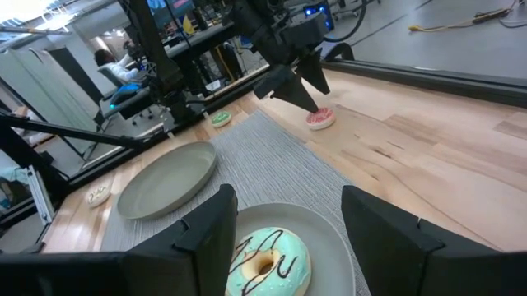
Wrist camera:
For alignment with the grey-green plate at (x=170, y=180), the direction of travel is left.
To be level with the grey-green plate at (x=170, y=180), the gripper must still advance 13.6 inches.
